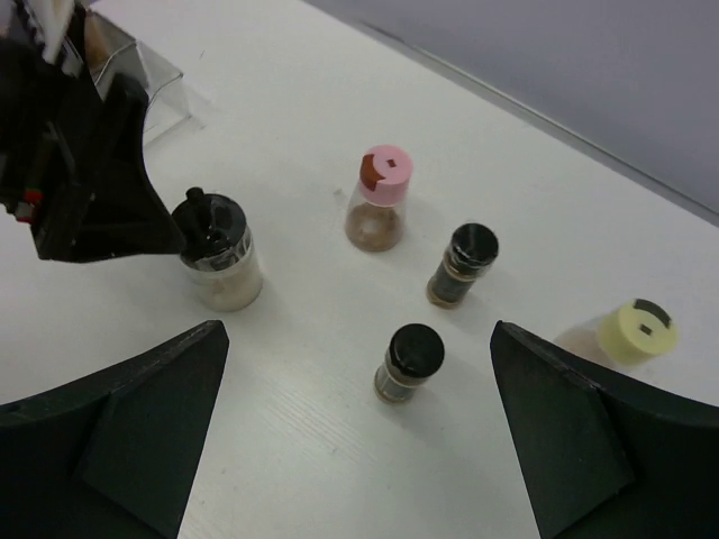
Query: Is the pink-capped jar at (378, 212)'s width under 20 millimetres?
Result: no
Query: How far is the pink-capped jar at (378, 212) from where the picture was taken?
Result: 42.2 centimetres
